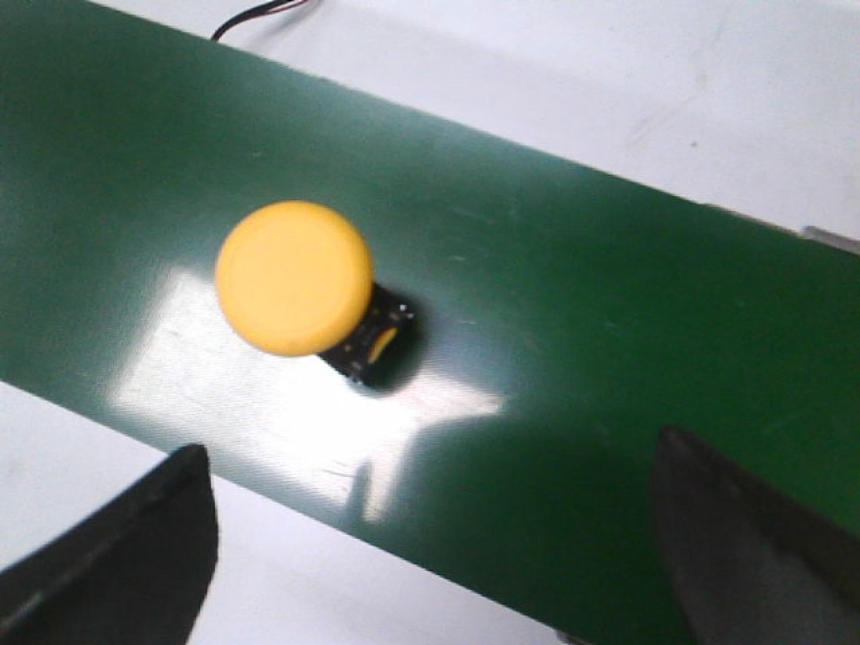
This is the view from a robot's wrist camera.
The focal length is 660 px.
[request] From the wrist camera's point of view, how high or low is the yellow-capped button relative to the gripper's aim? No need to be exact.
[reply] 1in up
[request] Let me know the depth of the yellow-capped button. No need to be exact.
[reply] 6in
